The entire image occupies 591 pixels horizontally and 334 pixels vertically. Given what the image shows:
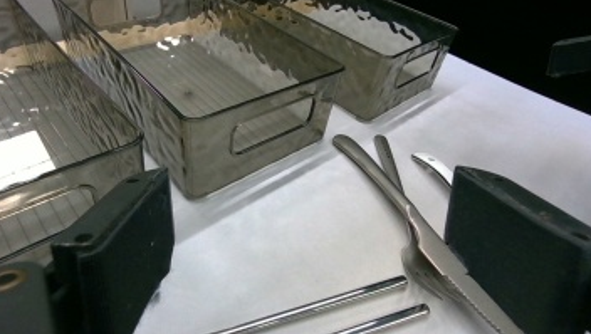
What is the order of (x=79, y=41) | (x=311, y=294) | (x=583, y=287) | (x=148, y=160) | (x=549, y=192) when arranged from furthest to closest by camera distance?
(x=549, y=192)
(x=79, y=41)
(x=148, y=160)
(x=311, y=294)
(x=583, y=287)

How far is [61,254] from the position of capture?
0.193 ft

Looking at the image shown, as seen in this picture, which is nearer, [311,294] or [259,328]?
[259,328]

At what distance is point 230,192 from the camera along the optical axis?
285mm

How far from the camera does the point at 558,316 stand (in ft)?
0.219

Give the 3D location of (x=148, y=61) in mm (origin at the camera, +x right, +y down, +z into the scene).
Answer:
(-170, -123, 411)

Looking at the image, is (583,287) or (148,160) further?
(148,160)

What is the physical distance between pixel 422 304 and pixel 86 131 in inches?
11.23

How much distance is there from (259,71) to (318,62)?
91 millimetres

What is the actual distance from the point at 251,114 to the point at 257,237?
3.40 inches

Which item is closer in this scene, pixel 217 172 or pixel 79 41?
pixel 217 172

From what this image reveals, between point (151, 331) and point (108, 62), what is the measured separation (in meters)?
0.210

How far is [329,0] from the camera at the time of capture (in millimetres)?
534

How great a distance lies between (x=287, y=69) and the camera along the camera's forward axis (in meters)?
0.360

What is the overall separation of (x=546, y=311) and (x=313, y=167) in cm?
25.7

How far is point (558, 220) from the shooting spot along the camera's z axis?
6.9cm

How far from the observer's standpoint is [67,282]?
0.198 ft

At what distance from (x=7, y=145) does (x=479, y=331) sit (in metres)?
0.368

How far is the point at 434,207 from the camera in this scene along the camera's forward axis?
30.9 centimetres

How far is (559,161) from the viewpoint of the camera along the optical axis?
0.396 m

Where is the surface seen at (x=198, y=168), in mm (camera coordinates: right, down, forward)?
(-68, 1, 253)

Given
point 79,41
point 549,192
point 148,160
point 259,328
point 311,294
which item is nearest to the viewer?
point 259,328

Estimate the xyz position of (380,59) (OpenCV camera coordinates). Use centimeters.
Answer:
(7.9, -10.1, 34.1)
